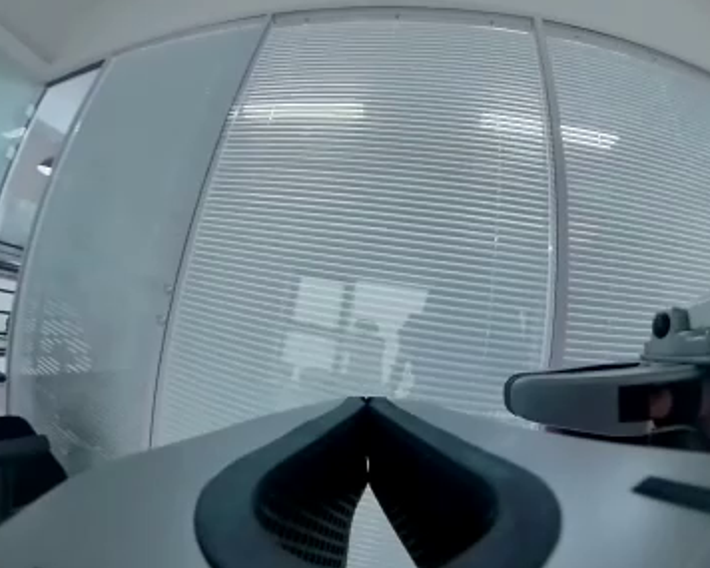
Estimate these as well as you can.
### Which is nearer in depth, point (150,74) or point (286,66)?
point (286,66)

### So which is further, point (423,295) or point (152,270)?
point (152,270)

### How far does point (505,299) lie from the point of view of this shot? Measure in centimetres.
72.5

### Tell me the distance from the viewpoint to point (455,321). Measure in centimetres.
74.0

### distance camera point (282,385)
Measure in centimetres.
79.4

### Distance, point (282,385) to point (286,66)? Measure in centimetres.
110.3

